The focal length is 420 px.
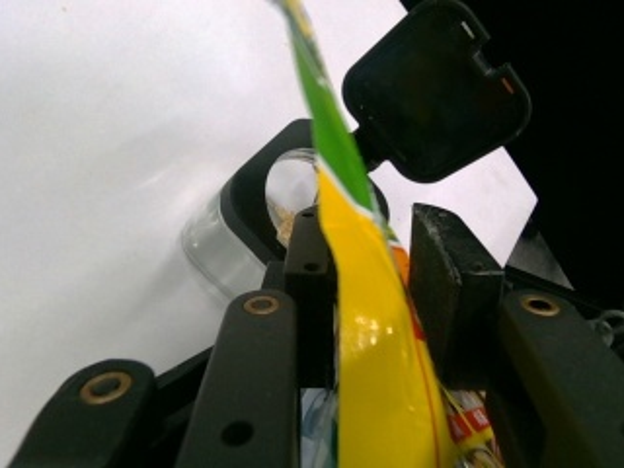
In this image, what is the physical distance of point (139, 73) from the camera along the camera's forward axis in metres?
0.26

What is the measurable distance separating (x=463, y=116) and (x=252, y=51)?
0.595 ft

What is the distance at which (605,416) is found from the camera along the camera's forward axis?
0.163 ft

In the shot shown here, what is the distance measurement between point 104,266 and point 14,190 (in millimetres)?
55

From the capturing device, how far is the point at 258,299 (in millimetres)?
78

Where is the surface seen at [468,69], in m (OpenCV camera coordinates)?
(0.069, -0.072, 0.182)

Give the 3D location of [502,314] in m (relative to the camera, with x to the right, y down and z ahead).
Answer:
(0.033, 0.014, 0.073)

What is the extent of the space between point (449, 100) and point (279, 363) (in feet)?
0.55

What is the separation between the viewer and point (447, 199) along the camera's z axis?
0.39m

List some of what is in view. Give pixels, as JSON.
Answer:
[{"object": "clear jar", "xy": [219, 242]}]

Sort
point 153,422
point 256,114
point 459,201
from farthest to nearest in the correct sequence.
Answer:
point 459,201 → point 256,114 → point 153,422

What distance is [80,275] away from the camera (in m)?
0.22

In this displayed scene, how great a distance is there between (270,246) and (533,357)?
134 millimetres

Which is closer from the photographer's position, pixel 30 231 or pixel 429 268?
pixel 429 268

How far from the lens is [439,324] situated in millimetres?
84

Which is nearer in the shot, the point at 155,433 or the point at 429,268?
the point at 155,433

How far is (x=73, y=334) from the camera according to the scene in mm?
209

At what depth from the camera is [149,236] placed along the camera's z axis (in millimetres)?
239
